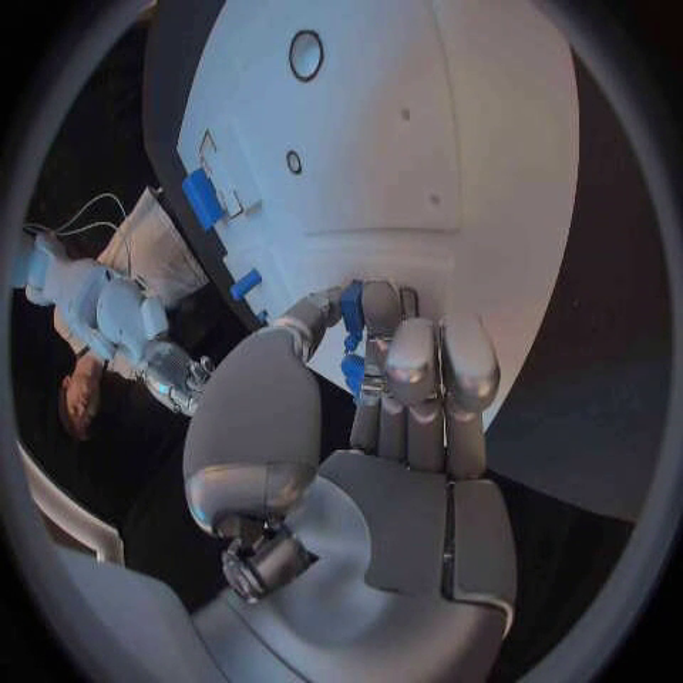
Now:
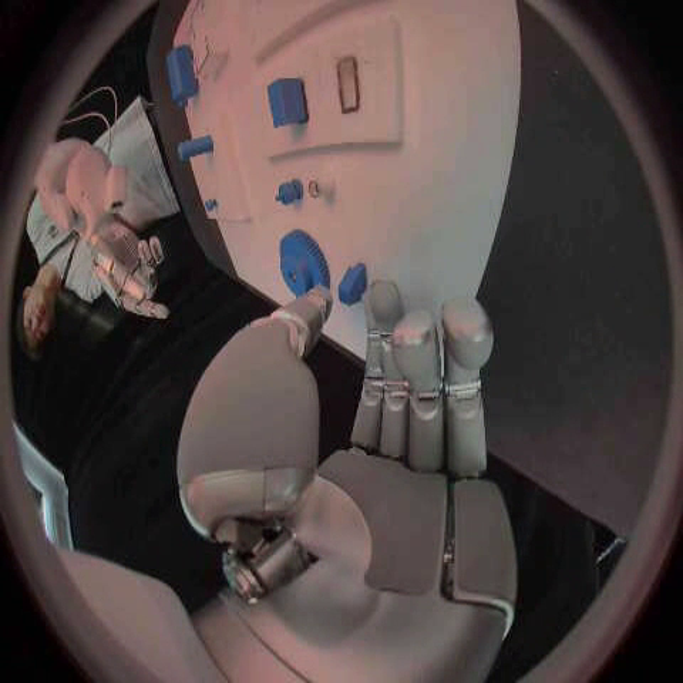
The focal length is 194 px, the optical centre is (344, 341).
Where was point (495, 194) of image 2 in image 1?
[514, 373]
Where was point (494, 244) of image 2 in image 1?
[511, 391]
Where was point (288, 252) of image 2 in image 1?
[352, 373]
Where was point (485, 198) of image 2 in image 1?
[507, 374]
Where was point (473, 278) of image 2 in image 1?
[496, 404]
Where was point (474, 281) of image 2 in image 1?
[497, 405]
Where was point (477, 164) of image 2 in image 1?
[503, 360]
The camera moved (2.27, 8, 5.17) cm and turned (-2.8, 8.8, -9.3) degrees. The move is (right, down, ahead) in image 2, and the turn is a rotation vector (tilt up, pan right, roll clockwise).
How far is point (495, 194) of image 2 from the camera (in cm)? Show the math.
In image 1: (514, 373)
Lens distortion: too large to triangulate
Depth ≈ 6.1 cm
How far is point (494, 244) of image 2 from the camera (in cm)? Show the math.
In image 1: (511, 391)
Lens distortion: too large to triangulate
Depth ≈ 7.5 cm
